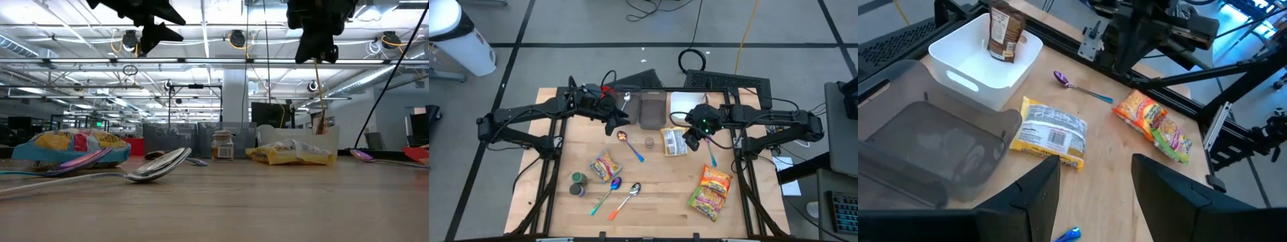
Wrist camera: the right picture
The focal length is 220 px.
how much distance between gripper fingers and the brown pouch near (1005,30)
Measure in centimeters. 42.6 centimetres away.
